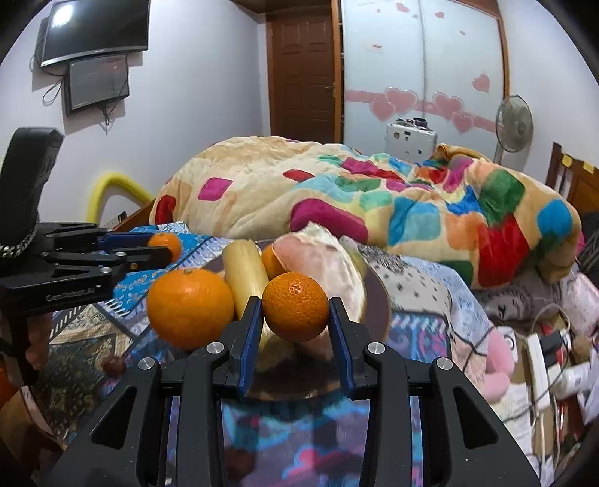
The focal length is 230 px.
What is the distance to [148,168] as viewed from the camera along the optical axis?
3.996ft

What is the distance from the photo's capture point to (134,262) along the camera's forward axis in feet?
0.445

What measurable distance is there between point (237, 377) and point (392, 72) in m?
2.092

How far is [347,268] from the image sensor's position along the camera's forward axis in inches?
6.28

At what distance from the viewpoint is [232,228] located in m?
0.495

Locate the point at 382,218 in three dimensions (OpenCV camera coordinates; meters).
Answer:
(0.183, -0.061, 0.444)

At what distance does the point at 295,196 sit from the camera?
45.7cm

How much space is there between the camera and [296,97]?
222.8 centimetres

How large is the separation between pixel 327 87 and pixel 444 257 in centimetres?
242.2

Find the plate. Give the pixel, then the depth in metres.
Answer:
[378, 299], 0.193 metres

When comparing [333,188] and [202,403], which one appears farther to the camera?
[333,188]

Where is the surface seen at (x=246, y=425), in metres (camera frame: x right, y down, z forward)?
(-0.031, 0.120, 0.121)

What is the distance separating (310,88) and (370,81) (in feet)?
2.939

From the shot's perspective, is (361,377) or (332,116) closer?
(361,377)

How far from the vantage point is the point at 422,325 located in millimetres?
180

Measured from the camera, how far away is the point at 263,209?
482 mm

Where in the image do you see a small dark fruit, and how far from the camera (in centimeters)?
[113, 365], 14.2 centimeters

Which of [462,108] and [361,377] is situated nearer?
[361,377]

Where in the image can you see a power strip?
(539,355)

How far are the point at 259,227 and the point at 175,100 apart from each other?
1488 millimetres
